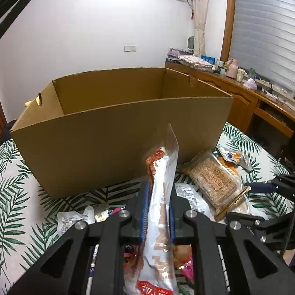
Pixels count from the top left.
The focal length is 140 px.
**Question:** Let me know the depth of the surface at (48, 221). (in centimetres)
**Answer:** 14.4cm

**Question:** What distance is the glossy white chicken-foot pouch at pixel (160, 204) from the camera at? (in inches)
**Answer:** 3.9in

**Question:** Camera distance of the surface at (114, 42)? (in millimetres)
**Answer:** 1506mm

